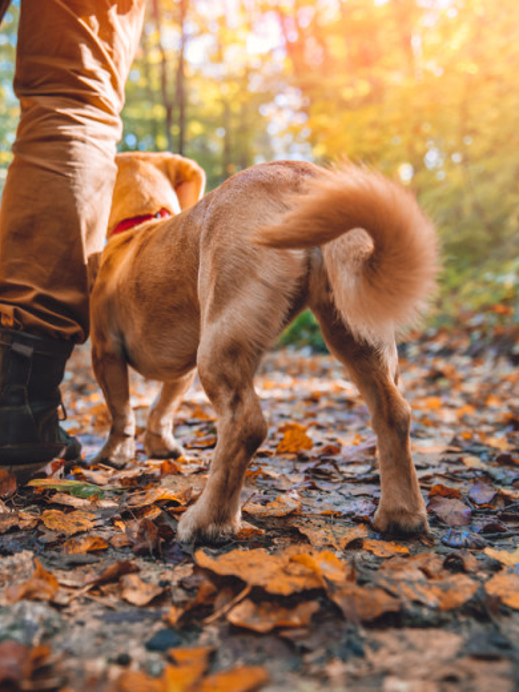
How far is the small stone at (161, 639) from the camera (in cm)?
56.6
